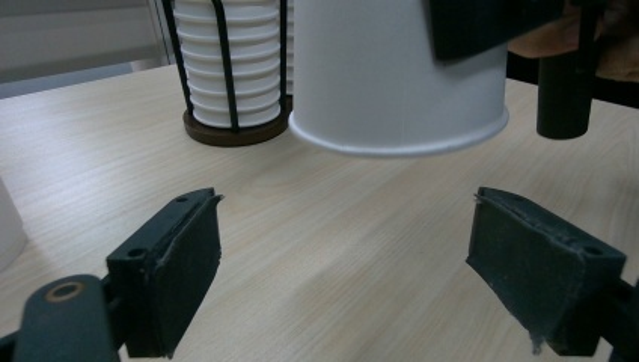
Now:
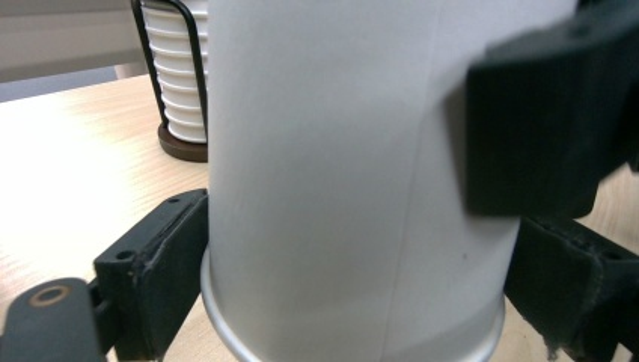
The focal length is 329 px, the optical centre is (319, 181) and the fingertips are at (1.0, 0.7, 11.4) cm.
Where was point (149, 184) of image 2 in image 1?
[176, 168]
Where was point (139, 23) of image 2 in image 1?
[167, 10]
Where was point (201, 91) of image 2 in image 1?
[227, 75]
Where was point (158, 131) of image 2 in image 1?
[184, 118]
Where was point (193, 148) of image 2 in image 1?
[219, 133]
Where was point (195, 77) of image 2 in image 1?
[221, 62]
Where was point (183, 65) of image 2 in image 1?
[210, 50]
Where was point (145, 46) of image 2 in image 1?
[172, 33]
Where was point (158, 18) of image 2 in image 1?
[186, 4]
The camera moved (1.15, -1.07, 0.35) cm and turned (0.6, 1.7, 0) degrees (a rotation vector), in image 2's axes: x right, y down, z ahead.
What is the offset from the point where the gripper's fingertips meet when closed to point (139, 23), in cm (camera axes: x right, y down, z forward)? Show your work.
Same point in image 1: (167, 10)
Lens distortion: small
Without the rotation = (167, 10) rotated by (-0.6, -1.7, 0) degrees = (156, 12)
Parallax in x = 156 - 139 = 17 px
Pixels from centre = 156 - 319 = -163 px
Depth = (focal length × move right - pixels from centre × move ahead) / parallax = (329 × 1.15 - (-163) × 0.35) / 17 = (378.35 - (-57.05)) / 17 = 435.4 / 17 = 25.6 cm
Right of the camera ≈ -14.2 cm
Down from the camera ≈ -12.5 cm
From the fingertips = (right, down, depth) - fingertips = (-14.2, -12.5, 25.6) - (1.0, 0.7, 11.4) = (-15.2, -13.2, 14.2) cm
Between the fingers? no
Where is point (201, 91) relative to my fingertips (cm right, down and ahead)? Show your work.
Same point in image 1: (227, 75)
Lens distortion: small
Without the rotation = (227, 75) rotated by (-0.6, -1.7, 0) degrees = (217, 78)
Parallax in x = 217 - 201 = 16 px
Pixels from centre = 217 - 319 = -102 px
Depth = (focal length × move right - pixels from centre × move ahead) / parallax = (329 × 1.15 - (-102) × 0.35) / 16 = (378.35 - (-35.7)) / 16 = 414.05 / 16 = 25.9 cm
Right of the camera ≈ -9.4 cm
Down from the camera ≈ -7.2 cm
From the fingertips = (right, down, depth) - fingertips = (-9.4, -7.2, 25.9) - (1.0, 0.7, 11.4) = (-10.4, -7.9, 14.5) cm
Between the fingers? no
